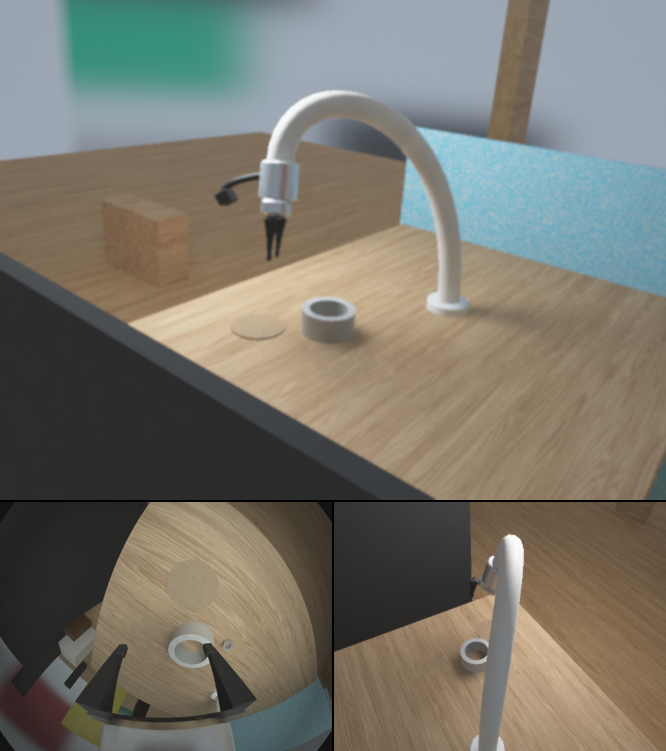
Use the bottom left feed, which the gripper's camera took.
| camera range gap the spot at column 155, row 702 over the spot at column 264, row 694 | 26.5 cm |
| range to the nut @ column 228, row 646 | 27.4 cm |
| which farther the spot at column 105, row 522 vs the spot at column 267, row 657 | the spot at column 105, row 522 |
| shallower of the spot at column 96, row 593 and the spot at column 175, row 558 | the spot at column 175, row 558 |
